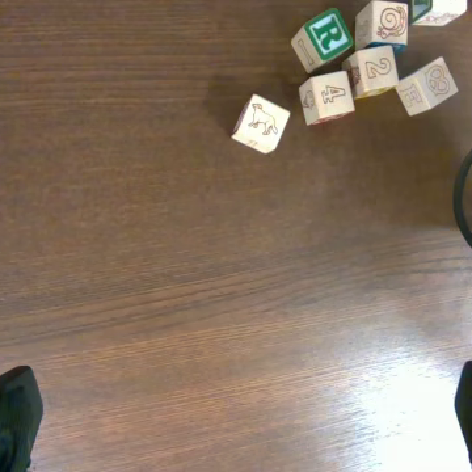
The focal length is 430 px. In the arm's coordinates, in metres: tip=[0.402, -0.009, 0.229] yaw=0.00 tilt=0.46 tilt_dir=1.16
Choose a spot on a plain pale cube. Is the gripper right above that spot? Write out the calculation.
Plain pale cube: at (264, 118)
Going straight down, the gripper lands at: (190, 268)
Offset right in the image ~ 0.049 m
Offset up in the image ~ 0.110 m
Image right, in the arm's axes = (cos(yaw), sin(yaw)) = (cos(0.00), sin(0.00)) = (1.000, 0.000)
Image up, in the arm's axes = (-sin(yaw), cos(yaw)) = (0.000, 1.000)
Move = offset right * image right + offset up * image up = 0.049 * (1.000, 0.000) + 0.110 * (0.000, 1.000) = (0.049, 0.110) m
Target = tip + move = (0.402, -0.009) + (0.049, 0.110) = (0.451, 0.101) m
Length of the move = sqrt(0.049**2 + 0.110**2) = 0.120 m
Lined up (within 0.02 m)? 0.120 >= 0.02, so no
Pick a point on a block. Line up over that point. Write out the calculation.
Block: at (321, 41)
Going straight down, the gripper lands at: (190, 268)
Offset right in the image ~ 0.091 m
Offset up in the image ~ 0.168 m
Image right, in the arm's axes = (cos(yaw), sin(yaw)) = (cos(0.00), sin(0.00)) = (1.000, 0.000)
Image up, in the arm's axes = (-sin(yaw), cos(yaw)) = (0.000, 1.000)
Move = offset right * image right + offset up * image up = 0.091 * (1.000, 0.000) + 0.168 * (0.000, 1.000) = (0.091, 0.168) m
Target = tip + move = (0.402, -0.009) + (0.091, 0.168) = (0.493, 0.159) m
Length of the move = sqrt(0.091**2 + 0.168**2) = 0.191 m
Already lined up (within 0.02 m)? 0.191 >= 0.02, so no
